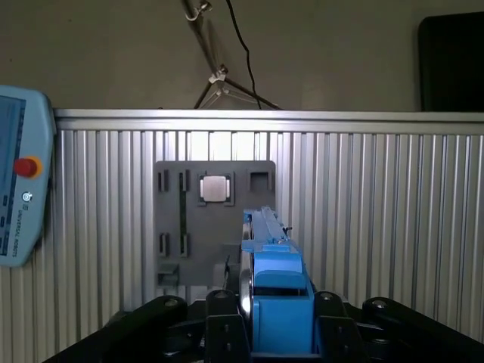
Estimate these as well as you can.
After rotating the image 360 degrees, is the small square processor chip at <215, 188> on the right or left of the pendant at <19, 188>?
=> right
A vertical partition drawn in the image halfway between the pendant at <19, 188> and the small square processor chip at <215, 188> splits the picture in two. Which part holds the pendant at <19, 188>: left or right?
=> left
